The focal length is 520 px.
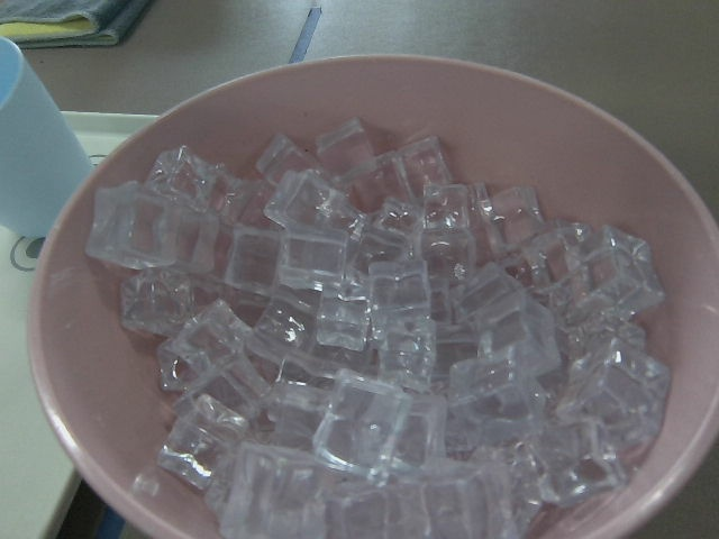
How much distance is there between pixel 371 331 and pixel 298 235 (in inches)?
1.99

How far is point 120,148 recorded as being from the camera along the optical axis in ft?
0.634

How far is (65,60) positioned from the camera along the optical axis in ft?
1.366

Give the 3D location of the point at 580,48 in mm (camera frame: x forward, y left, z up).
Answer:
(387, -163, 166)

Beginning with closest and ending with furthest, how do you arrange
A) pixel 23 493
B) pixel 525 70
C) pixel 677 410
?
pixel 677 410
pixel 23 493
pixel 525 70

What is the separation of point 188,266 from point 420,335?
0.089m

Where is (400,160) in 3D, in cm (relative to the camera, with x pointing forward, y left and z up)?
(23.6, -1.8, 5.1)

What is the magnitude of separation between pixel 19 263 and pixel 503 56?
0.346 m

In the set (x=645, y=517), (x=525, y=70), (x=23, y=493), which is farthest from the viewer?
(x=525, y=70)

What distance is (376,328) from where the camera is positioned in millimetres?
195

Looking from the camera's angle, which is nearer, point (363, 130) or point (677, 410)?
point (677, 410)

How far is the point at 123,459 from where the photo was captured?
0.140m

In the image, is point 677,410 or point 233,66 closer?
point 677,410

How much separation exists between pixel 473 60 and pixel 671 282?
26.0 cm

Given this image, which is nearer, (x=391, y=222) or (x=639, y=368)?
(x=639, y=368)

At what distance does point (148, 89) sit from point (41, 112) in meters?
0.152

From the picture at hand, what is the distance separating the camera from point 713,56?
0.372m

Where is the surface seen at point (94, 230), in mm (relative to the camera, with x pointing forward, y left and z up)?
(180, 91, 14)

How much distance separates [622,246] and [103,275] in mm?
187

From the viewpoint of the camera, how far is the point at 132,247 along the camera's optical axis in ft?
0.573

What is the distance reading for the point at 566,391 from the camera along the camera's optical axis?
0.575ft

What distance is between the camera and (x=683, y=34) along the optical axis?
1.287ft

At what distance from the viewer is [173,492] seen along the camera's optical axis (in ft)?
0.453
